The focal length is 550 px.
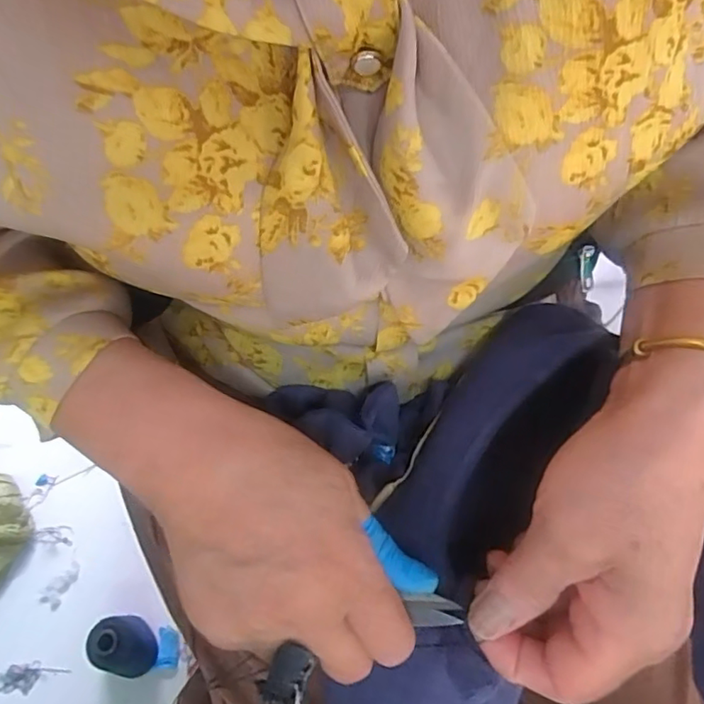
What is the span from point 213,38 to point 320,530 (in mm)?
187

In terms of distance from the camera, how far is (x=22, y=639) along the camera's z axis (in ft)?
2.265

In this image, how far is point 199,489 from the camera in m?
0.223

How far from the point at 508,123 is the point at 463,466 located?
0.525ft

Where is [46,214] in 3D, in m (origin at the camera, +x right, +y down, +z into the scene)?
(-0.107, -0.048, 0.185)

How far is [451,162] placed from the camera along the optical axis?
199 mm

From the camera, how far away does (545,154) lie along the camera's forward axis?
202mm

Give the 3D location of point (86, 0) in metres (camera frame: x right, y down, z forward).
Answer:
(-0.084, -0.111, 0.163)

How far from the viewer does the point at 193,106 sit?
0.623ft

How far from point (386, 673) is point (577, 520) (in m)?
0.113

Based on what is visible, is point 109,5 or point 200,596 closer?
point 109,5

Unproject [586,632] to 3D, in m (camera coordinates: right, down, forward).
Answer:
(0.087, 0.104, 0.219)

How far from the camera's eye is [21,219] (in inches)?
7.35

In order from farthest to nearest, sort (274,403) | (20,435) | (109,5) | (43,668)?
(20,435) → (43,668) → (274,403) → (109,5)

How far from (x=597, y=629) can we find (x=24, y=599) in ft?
2.450

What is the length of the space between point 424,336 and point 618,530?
105mm

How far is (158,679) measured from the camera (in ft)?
2.233

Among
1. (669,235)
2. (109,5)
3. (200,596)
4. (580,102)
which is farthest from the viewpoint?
(669,235)

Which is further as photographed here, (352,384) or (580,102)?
(352,384)

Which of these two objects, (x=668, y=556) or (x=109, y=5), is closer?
(x=109, y=5)

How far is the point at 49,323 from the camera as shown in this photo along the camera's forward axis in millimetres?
238

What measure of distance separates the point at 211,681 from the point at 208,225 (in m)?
0.231

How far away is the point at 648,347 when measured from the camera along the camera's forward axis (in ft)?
0.813
